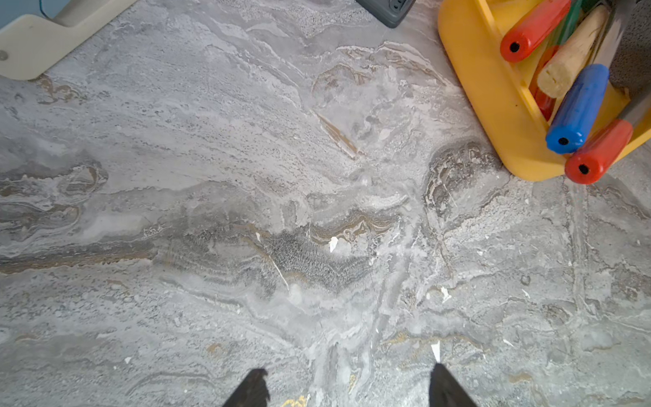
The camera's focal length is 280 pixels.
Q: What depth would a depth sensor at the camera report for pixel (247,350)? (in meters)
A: roughly 0.207 metres
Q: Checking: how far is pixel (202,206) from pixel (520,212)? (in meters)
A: roughly 0.318 metres
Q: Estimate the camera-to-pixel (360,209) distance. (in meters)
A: roughly 0.253 metres
